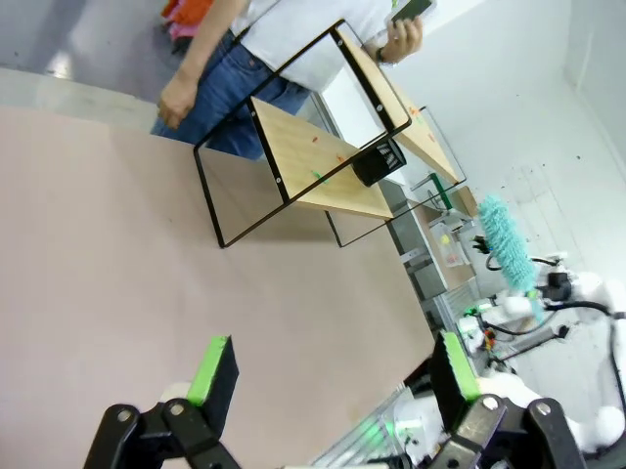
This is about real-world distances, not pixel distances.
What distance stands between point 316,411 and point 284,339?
0.142 m

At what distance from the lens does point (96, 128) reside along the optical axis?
1.495 feet

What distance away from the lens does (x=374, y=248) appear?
1065 millimetres

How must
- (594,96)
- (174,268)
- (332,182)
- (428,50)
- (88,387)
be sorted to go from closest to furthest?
1. (88,387)
2. (174,268)
3. (332,182)
4. (428,50)
5. (594,96)

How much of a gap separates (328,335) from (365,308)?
0.644 feet

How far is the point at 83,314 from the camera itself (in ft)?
1.133

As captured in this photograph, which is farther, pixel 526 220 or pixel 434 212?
pixel 526 220

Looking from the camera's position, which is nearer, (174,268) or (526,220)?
(174,268)

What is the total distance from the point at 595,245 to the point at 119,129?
144.49 inches

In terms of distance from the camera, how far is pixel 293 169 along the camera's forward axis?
542mm

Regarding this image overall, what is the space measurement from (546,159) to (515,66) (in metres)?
0.982

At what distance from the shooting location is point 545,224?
294.6 cm

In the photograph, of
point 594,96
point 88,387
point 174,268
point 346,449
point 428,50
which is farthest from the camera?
point 594,96

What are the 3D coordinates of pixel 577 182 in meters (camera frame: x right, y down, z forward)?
(2.578, -0.561, 2.744)

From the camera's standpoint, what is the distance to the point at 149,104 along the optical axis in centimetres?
166.2

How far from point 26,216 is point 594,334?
404.9 cm

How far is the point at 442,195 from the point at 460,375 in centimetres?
209.1

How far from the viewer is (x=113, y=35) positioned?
1598 millimetres

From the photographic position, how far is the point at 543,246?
2.947 metres

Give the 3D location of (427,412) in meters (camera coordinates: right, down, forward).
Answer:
(0.336, 0.507, 0.916)

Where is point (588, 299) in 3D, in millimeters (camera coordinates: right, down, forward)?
(834, 181, 833)

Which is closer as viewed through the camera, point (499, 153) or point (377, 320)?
point (377, 320)

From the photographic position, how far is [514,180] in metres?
3.145
